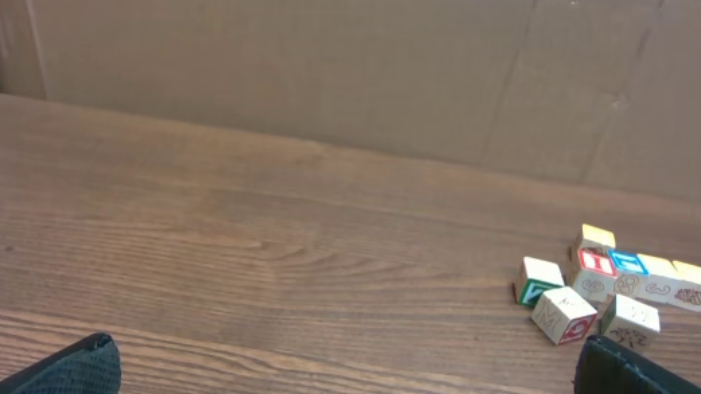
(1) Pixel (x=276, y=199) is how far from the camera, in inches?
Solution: Approximately 18.6 inches
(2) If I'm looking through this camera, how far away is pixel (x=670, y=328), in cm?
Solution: Approximately 37.7 centimetres
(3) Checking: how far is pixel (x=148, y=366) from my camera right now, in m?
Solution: Approximately 0.273 metres
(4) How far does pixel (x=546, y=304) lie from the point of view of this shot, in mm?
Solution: Approximately 346 millimetres
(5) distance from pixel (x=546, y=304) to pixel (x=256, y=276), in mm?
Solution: Approximately 234 millimetres
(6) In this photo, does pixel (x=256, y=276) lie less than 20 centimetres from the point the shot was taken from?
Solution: No
